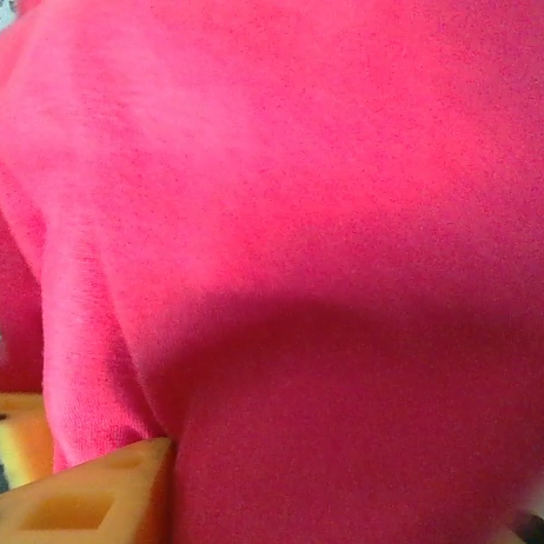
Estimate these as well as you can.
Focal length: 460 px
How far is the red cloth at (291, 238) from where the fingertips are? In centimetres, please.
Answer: 5 centimetres
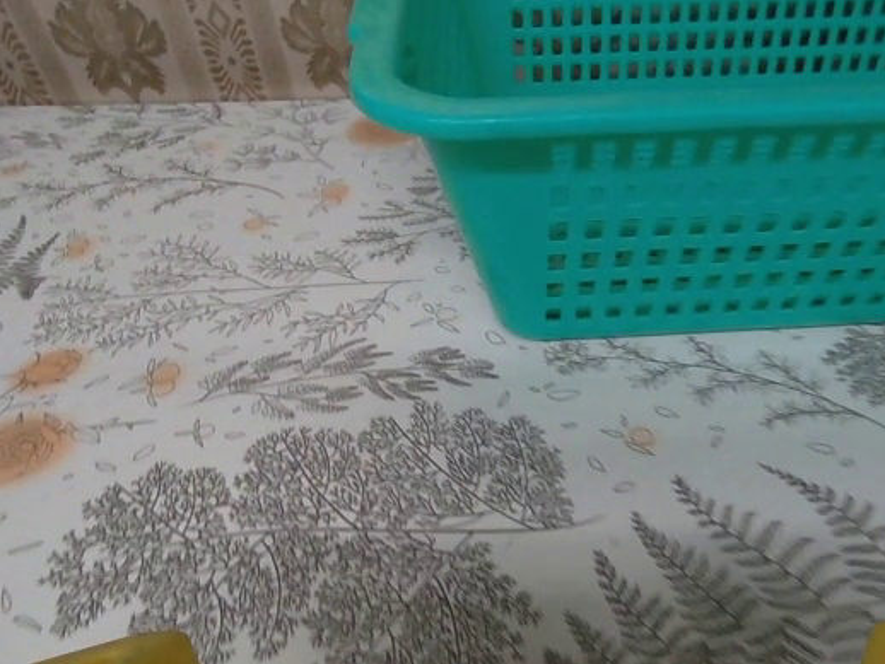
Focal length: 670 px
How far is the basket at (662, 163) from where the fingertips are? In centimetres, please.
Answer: 14 centimetres
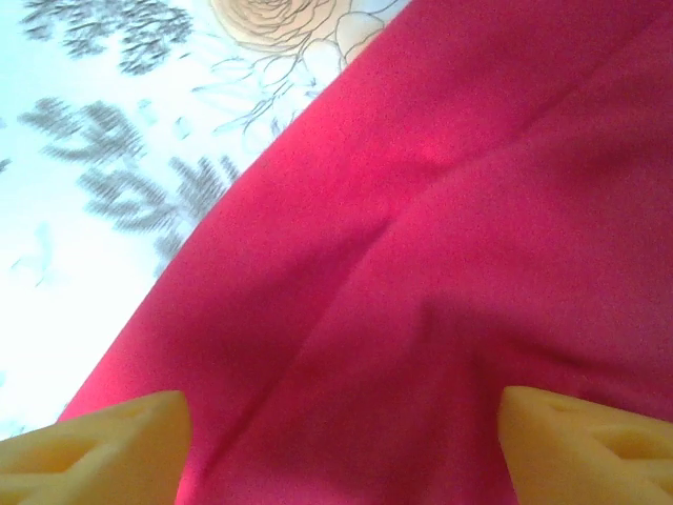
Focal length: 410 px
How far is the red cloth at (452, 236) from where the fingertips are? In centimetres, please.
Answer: 5 centimetres
